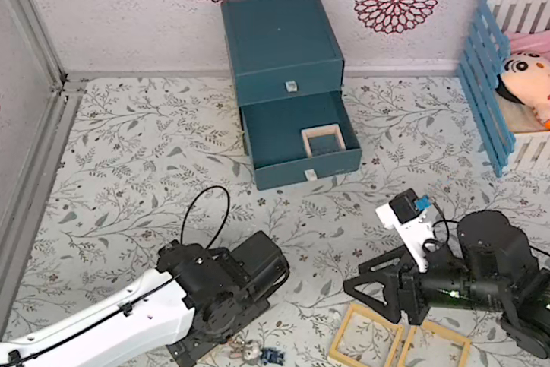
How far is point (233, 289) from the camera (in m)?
0.582
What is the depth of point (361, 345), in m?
0.870
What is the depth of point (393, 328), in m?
0.882
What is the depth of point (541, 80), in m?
1.046
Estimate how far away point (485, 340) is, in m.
0.878
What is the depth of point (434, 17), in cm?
119.3
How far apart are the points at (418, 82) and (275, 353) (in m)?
0.651
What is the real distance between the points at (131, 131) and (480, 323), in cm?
74.2
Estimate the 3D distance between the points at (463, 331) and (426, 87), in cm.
53.2
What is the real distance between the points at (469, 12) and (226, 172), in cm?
58.4
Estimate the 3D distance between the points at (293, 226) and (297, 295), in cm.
12.6
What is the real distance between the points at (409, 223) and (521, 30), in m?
0.668
